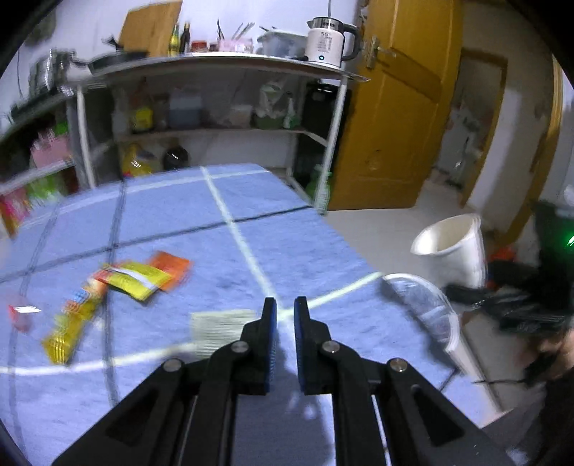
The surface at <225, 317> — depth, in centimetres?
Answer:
The camera is 18.8 cm from the surface at <225, 317>.
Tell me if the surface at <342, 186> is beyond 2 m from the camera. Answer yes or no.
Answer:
no
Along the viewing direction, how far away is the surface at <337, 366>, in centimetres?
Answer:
The surface at <337, 366> sits about 6.6 cm away.
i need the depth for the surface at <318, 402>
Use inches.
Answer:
Estimated at 5.5 in.
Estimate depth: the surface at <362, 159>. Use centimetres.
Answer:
104.3 cm, roughly.
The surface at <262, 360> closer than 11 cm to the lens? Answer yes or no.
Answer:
yes
